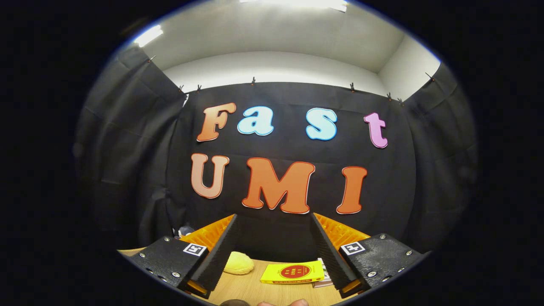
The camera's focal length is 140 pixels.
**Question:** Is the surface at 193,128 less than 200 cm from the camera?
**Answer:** yes

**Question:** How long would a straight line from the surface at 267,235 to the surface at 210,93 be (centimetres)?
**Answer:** 136.2 cm

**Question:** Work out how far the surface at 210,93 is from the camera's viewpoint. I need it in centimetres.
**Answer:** 106.0 cm

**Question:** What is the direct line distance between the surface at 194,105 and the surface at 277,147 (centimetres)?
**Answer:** 94.6 cm

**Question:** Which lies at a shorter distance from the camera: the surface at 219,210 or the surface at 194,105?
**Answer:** the surface at 219,210

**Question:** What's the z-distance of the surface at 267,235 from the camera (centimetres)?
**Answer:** 66.8 cm

